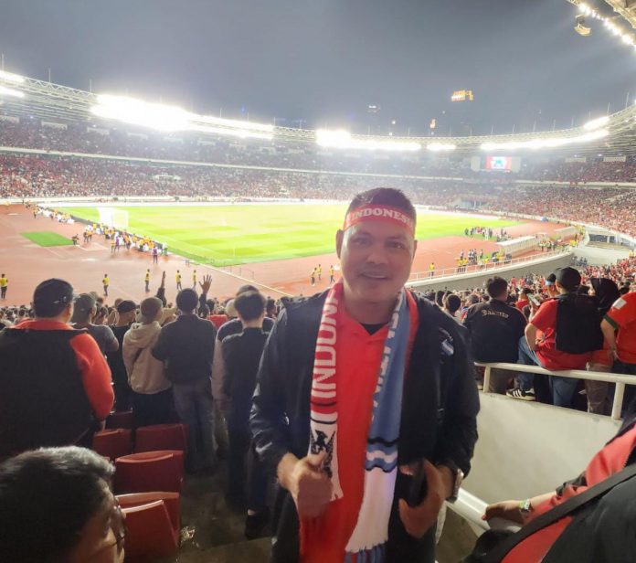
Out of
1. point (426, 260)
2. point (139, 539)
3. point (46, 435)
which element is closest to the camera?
point (139, 539)

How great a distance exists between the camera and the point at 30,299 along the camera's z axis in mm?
19422

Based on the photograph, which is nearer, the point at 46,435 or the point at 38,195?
the point at 46,435

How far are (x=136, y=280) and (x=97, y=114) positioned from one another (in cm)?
4817

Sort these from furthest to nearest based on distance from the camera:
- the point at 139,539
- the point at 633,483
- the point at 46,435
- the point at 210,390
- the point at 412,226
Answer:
1. the point at 210,390
2. the point at 46,435
3. the point at 139,539
4. the point at 412,226
5. the point at 633,483

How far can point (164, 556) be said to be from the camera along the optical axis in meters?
2.60

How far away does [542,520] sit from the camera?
1296 mm

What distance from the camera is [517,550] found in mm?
1370

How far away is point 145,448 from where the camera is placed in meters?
3.88

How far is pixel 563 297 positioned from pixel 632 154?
80.2 m

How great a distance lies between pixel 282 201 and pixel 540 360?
6600 cm

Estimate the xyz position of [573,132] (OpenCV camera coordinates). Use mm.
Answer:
(36543, -21377, 59812)

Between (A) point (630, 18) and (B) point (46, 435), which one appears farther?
(A) point (630, 18)

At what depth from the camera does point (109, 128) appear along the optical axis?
74.1m

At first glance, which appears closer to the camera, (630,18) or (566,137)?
(630,18)

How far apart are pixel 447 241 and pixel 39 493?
1705 inches

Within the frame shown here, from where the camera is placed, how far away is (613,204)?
58.1 meters

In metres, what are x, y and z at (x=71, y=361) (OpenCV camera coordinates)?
(-1.79, 0.58, 3.04)

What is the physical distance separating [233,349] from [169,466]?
1.10 m

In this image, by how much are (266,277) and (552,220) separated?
53539mm

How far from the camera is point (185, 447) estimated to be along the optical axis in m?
4.11

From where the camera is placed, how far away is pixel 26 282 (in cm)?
2159

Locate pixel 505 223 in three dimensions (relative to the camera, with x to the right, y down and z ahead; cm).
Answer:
(2692, -832, 5994)
